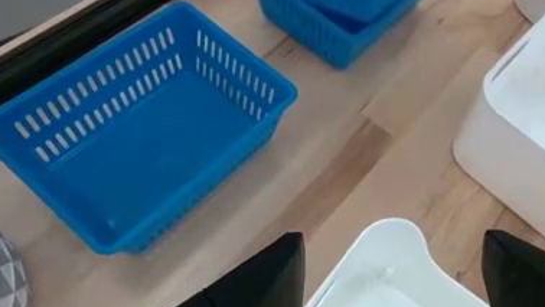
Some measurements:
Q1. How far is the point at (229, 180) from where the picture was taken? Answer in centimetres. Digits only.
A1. 33.9

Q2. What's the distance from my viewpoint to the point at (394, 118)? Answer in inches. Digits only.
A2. 14.6

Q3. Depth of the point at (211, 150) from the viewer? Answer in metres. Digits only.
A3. 0.349

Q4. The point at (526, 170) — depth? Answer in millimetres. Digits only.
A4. 294

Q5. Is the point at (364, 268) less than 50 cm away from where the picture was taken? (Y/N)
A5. Y

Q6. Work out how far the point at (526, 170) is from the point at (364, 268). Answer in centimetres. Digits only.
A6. 13.0

